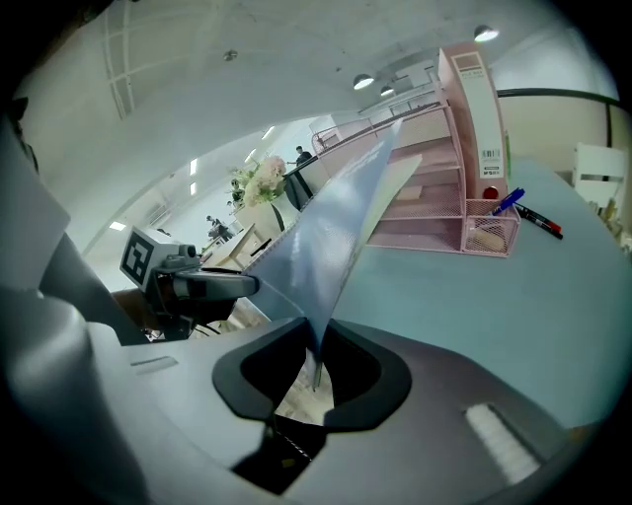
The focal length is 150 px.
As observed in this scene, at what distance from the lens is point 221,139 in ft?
6.79

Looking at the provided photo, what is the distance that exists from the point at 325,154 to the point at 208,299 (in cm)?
91.4

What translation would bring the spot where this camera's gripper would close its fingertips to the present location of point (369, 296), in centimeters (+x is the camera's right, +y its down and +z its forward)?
(10.6, 4.0, 15.7)

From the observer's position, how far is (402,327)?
0.627 ft

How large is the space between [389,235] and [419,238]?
76mm

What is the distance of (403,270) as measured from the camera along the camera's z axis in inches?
10.36

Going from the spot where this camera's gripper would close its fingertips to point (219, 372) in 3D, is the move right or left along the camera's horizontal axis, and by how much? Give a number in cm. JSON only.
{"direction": "left", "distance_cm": 2.8}

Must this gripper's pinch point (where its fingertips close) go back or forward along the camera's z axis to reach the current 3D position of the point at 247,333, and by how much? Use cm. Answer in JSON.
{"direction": "back", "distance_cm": 3.6}

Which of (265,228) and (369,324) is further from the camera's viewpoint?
(265,228)

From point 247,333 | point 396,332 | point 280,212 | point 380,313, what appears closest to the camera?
point 247,333

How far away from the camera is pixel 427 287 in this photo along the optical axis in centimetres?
21.3

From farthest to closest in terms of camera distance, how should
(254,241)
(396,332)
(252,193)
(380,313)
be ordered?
(254,241), (252,193), (380,313), (396,332)

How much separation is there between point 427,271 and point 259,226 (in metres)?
1.99

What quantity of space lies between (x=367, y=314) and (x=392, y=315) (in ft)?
0.14

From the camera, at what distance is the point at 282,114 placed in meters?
2.71

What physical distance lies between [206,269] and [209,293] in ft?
0.20

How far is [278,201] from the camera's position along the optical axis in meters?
0.43

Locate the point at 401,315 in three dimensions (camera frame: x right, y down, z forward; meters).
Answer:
(0.135, 0.109, 0.207)

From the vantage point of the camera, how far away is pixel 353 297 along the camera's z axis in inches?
11.11

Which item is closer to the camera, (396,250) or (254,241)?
(396,250)

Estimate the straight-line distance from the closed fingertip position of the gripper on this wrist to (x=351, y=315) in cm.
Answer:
17.9

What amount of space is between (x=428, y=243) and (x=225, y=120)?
334.1 centimetres

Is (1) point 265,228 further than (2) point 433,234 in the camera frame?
Yes

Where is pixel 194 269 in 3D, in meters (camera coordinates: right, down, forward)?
(-0.172, 0.032, 0.172)

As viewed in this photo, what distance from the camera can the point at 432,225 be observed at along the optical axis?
0.980 ft

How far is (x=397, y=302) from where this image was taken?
22.6 centimetres

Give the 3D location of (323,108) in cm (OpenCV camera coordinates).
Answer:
(17.9, -408.1, 343.4)
